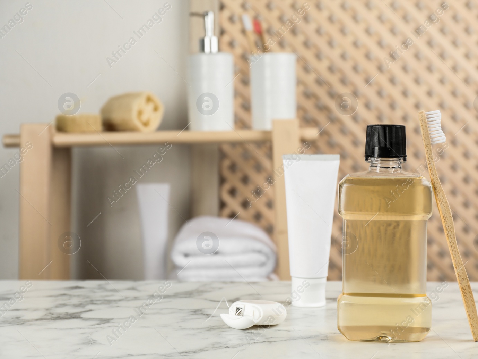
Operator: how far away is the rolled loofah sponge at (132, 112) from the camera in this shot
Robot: Its depth is about 103.0 cm.
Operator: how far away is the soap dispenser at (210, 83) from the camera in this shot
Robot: Its depth is about 104.0 cm.
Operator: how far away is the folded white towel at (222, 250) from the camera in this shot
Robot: Its depth is about 100.0 cm.
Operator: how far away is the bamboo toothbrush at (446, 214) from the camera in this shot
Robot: Its depth is about 62.4 cm.
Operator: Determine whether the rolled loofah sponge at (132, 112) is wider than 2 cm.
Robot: Yes
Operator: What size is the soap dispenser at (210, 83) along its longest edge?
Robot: Somewhere around 17.4 cm.
